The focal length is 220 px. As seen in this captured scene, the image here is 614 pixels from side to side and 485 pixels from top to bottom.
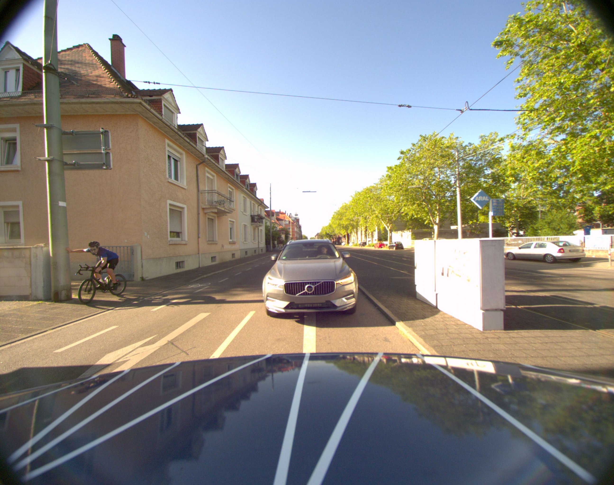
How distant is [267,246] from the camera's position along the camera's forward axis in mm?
39109

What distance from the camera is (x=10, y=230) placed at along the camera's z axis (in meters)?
9.62

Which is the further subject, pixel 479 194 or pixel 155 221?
pixel 479 194

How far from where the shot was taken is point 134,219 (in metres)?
9.18

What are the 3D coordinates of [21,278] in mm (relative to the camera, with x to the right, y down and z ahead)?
(-7733, 907, 5813)

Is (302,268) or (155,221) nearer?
(302,268)

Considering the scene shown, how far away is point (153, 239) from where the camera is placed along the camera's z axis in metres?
10.0

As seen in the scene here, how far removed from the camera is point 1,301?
5.79m

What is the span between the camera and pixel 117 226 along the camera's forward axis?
9.23 m

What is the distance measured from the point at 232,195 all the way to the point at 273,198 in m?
17.1

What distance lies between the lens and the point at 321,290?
378 cm

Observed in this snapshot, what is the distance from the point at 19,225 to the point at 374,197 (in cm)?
4150

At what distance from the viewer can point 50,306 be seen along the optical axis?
18.9 ft

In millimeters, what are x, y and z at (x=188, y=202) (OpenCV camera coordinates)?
(-7179, -2538, 12935)

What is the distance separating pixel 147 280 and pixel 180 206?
15.3 feet

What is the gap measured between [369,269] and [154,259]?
417 inches

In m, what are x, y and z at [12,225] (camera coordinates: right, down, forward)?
(-12.92, -0.86, 9.43)

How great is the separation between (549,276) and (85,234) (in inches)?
754

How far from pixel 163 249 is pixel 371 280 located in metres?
9.98

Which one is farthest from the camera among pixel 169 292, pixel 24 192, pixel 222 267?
pixel 222 267

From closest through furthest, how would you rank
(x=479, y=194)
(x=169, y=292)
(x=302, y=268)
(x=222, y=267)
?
(x=302, y=268), (x=169, y=292), (x=222, y=267), (x=479, y=194)

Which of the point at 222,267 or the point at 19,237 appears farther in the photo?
the point at 222,267

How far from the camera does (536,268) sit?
11570mm
